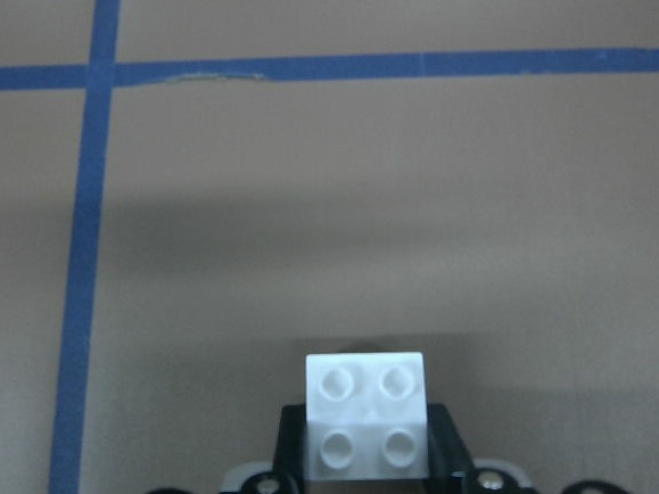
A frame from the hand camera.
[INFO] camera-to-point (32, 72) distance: 0.198 m.
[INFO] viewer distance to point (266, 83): 0.194 m.
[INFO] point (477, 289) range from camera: 0.175 m.
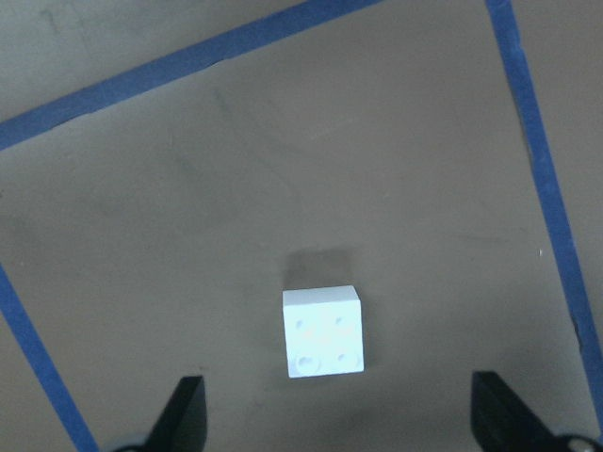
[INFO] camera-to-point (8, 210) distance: 0.183 m.
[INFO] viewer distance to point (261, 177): 0.185 m.
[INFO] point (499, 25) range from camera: 0.177 m.
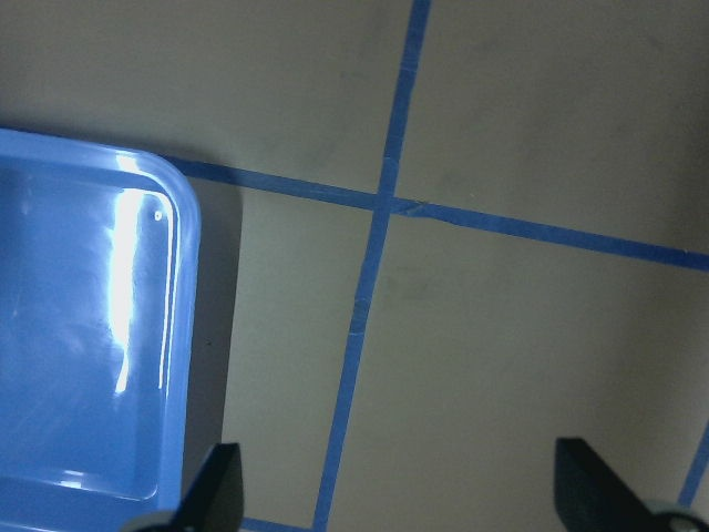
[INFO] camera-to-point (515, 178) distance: 0.300 m.
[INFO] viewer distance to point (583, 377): 0.326 m.
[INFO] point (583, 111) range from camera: 0.290 m.
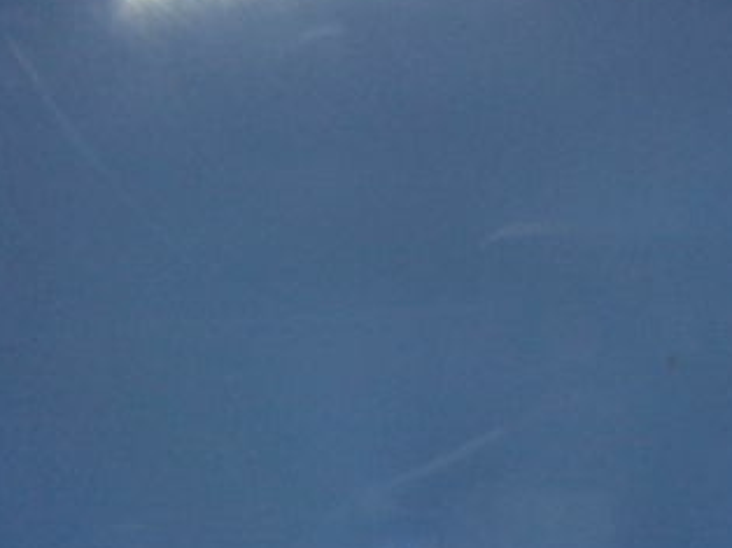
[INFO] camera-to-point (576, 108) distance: 0.168 m.
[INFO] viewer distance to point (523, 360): 0.170 m.
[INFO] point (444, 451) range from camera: 0.173 m.
